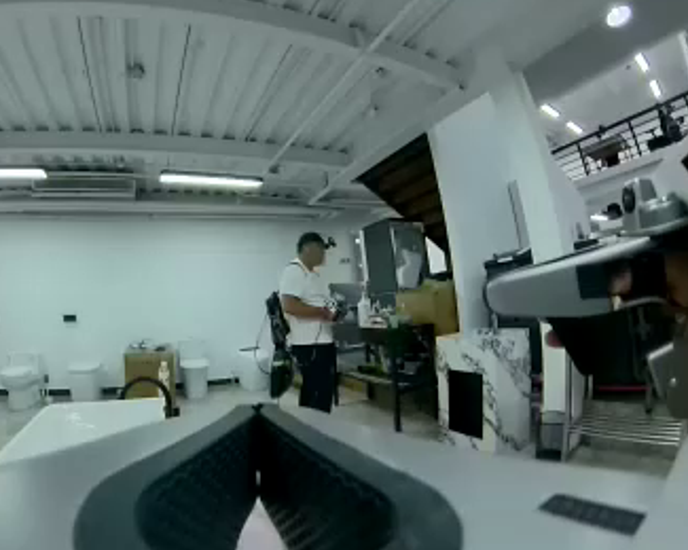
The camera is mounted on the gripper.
Is the surface at (530, 204) nearer than 3.2 meters to the camera or not? (Y/N) Y.
Which sits further from the lens, the surface at (297, 96) or the surface at (64, 240)? Use a full sentence. Measured from the camera, the farther of the surface at (64, 240) and the surface at (297, 96) is the surface at (64, 240).
Quick sanity check: the surface at (456, 30) more than 0.8 meters out from the camera? (Y/N) Y.
Q: distance between the surface at (530, 204) and the surface at (456, 30)? Use a full sentence. Between the surface at (530, 204) and the surface at (456, 30), the distance is 1.33 meters.
Checking: how far is the surface at (549, 214) from my camera right now? Use a full sentence. The photo places the surface at (549, 214) at a depth of 2.05 meters.
